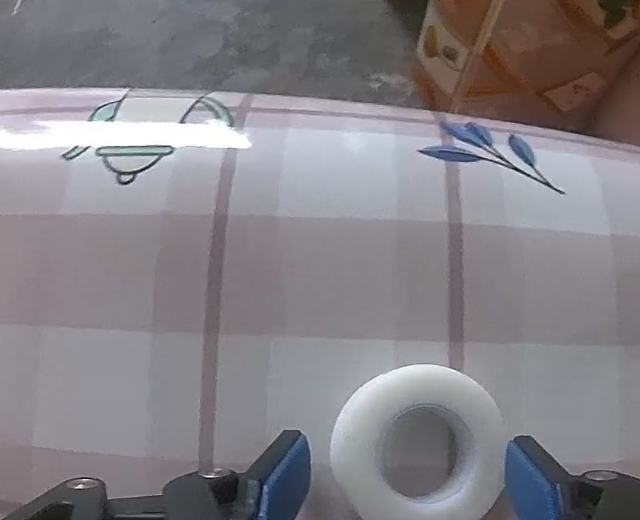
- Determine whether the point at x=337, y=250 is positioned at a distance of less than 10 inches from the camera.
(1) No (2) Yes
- 2
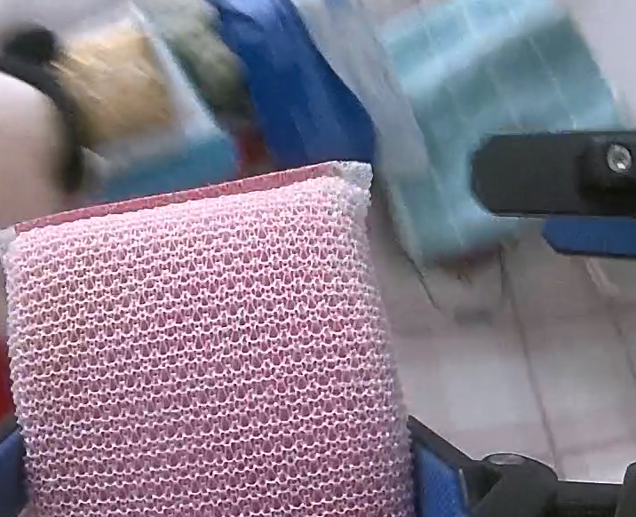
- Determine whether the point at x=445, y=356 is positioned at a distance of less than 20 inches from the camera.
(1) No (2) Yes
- 2
